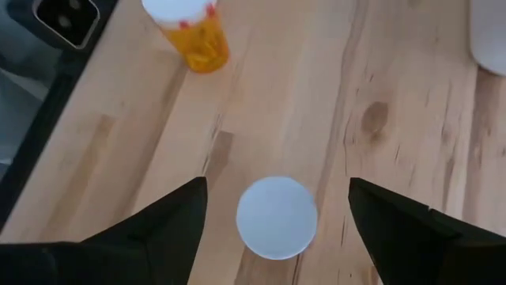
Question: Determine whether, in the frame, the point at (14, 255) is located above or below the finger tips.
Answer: below

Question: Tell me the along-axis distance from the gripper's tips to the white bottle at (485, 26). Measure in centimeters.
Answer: 11.8

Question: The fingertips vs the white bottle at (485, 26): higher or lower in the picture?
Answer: lower

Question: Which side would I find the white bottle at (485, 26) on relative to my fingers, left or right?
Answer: right

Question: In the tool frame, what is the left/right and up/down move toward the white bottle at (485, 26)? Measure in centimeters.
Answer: right by 16.4; up by 7.1

